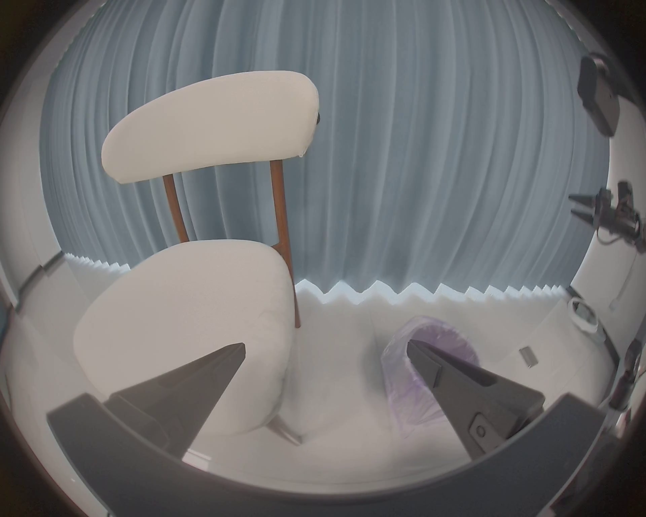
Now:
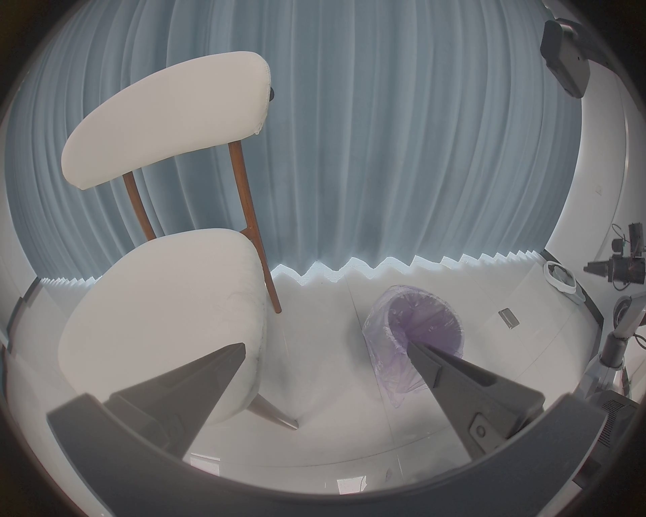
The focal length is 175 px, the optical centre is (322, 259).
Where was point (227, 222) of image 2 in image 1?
[258, 233]
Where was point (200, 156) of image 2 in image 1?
[239, 167]
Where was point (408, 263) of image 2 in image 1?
[432, 290]
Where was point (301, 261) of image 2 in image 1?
[326, 279]
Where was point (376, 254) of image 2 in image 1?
[402, 281]
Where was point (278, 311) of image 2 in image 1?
[297, 326]
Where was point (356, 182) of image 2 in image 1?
[389, 207]
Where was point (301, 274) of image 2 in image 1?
[324, 291]
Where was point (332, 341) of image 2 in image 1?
[347, 363]
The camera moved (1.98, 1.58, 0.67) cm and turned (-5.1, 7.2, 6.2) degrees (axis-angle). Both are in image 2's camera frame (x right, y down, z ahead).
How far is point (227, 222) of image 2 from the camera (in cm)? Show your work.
In image 1: (258, 233)
Lens distortion: too large to triangulate
Depth by eye ≈ 70.2 cm
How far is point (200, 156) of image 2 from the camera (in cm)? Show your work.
In image 1: (239, 167)
Lens distortion: too large to triangulate
Depth by eye ≈ 49.9 cm
